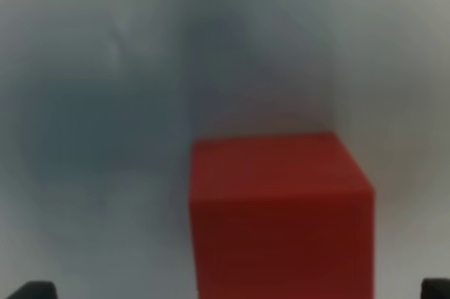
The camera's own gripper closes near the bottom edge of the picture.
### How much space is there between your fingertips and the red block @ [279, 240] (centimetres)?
1.4

